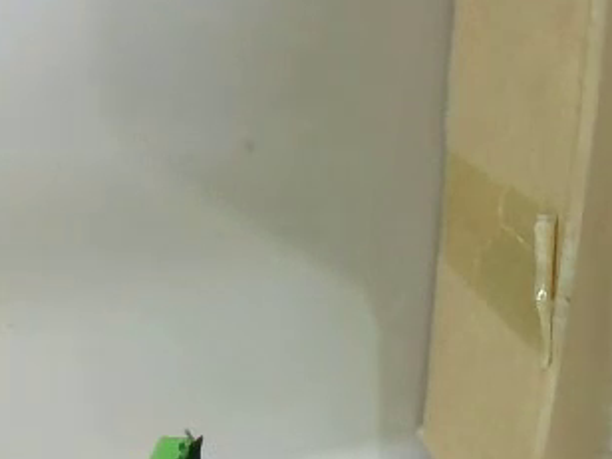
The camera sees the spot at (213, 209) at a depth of 246 millimeters.
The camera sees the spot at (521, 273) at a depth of 211 millimeters.
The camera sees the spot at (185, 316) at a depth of 253 millimeters.
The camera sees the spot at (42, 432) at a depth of 246 millimeters.
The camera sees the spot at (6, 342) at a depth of 234 millimeters.
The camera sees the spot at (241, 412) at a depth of 269 millimeters.
